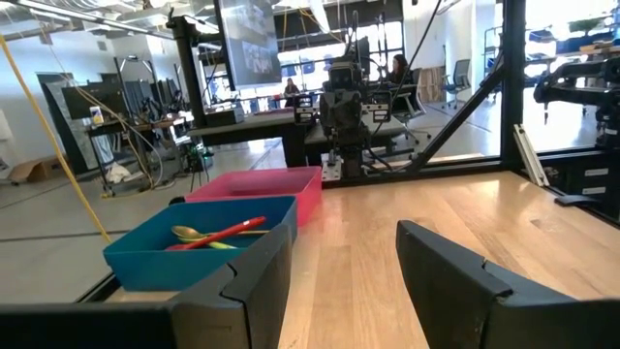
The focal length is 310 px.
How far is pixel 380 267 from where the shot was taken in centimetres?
42.4

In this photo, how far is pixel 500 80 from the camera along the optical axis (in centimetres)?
65.8

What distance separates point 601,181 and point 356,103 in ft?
1.917

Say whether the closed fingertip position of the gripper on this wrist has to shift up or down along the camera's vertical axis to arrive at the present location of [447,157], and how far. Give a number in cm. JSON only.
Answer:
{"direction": "up", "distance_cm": 7.1}

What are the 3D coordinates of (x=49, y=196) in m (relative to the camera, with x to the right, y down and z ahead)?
(-3.870, 0.274, 4.573)

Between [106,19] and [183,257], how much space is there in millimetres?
5667

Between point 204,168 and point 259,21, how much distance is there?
10.622 feet

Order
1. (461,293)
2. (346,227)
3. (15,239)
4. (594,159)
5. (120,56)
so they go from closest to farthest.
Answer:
1. (461,293)
2. (346,227)
3. (594,159)
4. (15,239)
5. (120,56)

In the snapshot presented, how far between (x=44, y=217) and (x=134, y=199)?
39.91 inches

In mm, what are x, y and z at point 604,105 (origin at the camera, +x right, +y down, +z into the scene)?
(644, -160, 688)

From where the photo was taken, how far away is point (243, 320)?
0.057m

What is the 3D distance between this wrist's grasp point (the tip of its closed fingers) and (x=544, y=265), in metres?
0.391

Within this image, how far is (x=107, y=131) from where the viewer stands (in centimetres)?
380.6

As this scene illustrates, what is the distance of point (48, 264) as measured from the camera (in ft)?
8.170

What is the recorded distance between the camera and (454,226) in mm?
500

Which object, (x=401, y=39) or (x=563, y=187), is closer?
(x=563, y=187)

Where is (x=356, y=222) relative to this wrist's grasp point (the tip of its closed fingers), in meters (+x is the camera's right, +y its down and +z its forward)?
(0.068, 0.061, 0.457)

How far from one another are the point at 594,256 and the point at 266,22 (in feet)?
4.625

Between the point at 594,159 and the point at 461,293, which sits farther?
the point at 594,159

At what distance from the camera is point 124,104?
3829mm

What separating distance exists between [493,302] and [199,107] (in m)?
1.211

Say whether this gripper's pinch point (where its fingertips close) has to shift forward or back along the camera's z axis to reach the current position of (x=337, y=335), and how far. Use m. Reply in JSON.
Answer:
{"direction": "forward", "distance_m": 0.210}

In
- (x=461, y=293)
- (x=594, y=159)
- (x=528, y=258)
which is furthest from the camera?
(x=594, y=159)

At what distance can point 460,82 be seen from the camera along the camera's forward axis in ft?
15.740

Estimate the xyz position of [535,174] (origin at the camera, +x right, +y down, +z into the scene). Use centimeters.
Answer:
(44.4, -0.5, 62.0)

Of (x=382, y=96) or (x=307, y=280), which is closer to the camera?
(x=307, y=280)

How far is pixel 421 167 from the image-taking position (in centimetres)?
72.5
